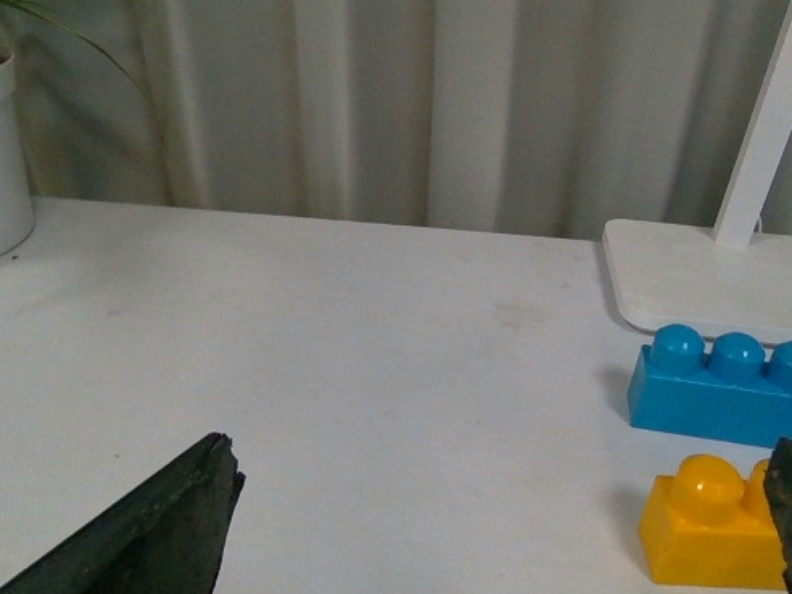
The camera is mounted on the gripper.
<question>find the forward offset of the yellow block seen at (x=710, y=523) from the fingertips along the approach axis
Measure in centimetres. Answer in JSON.</question>
<answer>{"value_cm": 10.8}</answer>
<question>lateral offset of the yellow block seen at (x=710, y=523) from the gripper fingers (centimetres)? Answer in JSON. Positive means left.</question>
<answer>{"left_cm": -10.2}</answer>
<question>Along the gripper frame's vertical axis, how far is the yellow block seen at (x=710, y=523) from where the gripper points (centimetres)? Answer in JSON. Use signs: + is up.</question>
<answer>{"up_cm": -12.8}</answer>
